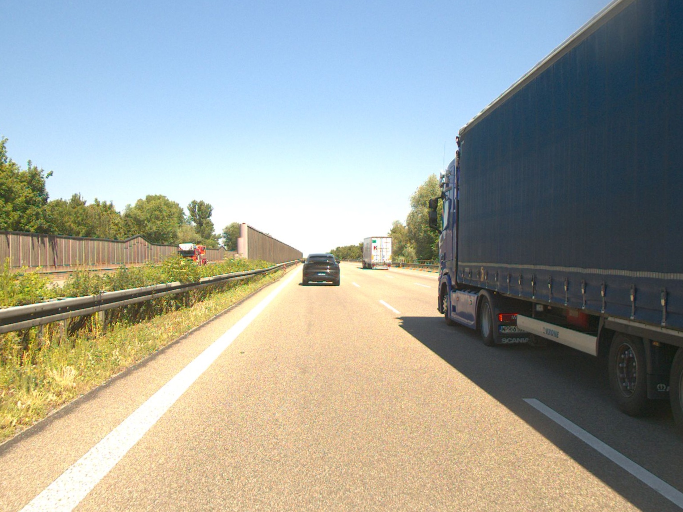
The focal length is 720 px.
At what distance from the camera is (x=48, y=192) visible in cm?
6332

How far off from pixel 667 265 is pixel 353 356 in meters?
5.54

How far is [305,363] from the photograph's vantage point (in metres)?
10.4

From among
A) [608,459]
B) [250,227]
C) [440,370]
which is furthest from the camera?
[250,227]

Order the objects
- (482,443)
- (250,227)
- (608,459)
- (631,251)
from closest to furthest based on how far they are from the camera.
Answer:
(608,459) → (482,443) → (631,251) → (250,227)

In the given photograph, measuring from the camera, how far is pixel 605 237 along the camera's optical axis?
782cm

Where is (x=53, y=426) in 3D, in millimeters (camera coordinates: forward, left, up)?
(6459, 2594, -1469)

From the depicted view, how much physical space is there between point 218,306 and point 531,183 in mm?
11908

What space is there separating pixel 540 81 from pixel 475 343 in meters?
4.90

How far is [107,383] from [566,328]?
18.8 ft

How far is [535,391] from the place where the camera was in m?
8.46

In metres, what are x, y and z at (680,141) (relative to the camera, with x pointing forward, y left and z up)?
(6.25, -2.90, 0.94)

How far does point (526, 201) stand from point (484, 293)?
3.26 metres

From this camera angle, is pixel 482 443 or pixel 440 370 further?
pixel 440 370

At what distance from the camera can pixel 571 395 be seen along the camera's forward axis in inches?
320

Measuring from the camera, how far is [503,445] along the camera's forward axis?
19.6 ft

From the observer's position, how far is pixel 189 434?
6188 millimetres

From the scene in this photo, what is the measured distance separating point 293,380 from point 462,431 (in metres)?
3.09

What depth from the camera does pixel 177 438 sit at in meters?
6.01

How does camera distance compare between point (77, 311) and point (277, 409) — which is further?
point (77, 311)

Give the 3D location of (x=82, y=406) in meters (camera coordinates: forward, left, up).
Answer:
(7.16, 2.59, -1.43)

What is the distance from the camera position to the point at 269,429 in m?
6.33

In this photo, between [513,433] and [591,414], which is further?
[591,414]
